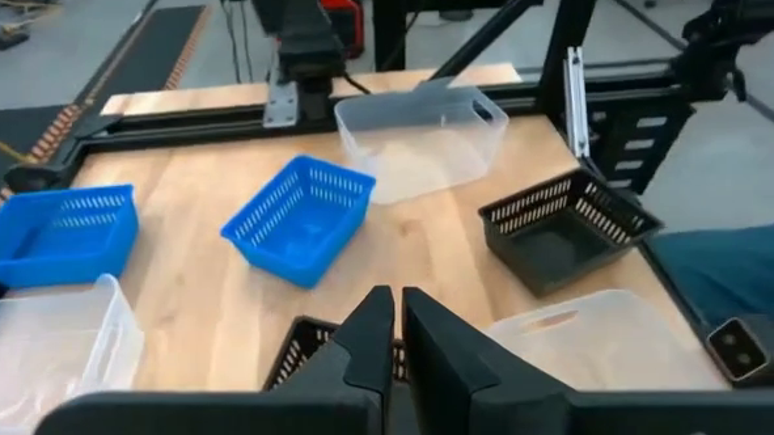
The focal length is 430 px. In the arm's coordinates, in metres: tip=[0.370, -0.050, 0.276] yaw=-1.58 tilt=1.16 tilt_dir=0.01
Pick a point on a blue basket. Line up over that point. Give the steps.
Blue basket: at (290, 231)
Spot straight below the gripper: below the picture
Gap right in the picture ≈ -0.107 m
Gap up in the picture ≈ 0.310 m
Picture right, in the arm's axes = (cos(yaw), sin(yaw)) = (cos(-1.58), sin(-1.58)) = (-0.009, -1.000)
Picture up, in the arm's axes = (-sin(yaw), cos(yaw)) = (1.000, -0.009)
Move = gap right × picture right + gap up × picture up = -0.107 × (-0.009, -1.000) + 0.310 × (1.000, -0.009) = (0.311, 0.104) m
Target = tip + move = (0.370, -0.050) + (0.311, 0.104) = (0.681, 0.054) m
Length of the move = √(0.311² + 0.104²) = 0.328 m
Lined up to begin with (within 0.02 m)? 0.328 ≥ 0.02, so no
